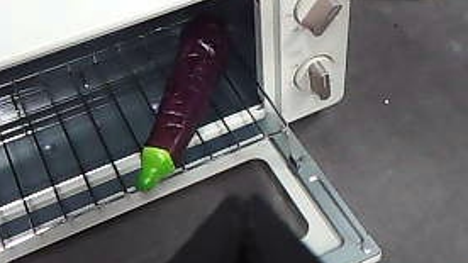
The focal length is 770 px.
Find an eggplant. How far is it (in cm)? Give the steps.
Pixel: (204, 38)
Endpoints: (161, 98), (206, 113)
Apparent size = √((206 - 161)² + (113 - 98)²) = 47 px
Real size ≈ 3.7 cm
Depth = focal length · real size / apparent size = 770 · 3.7 / 47 = 60.6 cm
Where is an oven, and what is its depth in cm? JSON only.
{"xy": [9, 21], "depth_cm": 51.6}
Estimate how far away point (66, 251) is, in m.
0.63
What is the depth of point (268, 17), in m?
0.58
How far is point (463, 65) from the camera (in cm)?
75.9
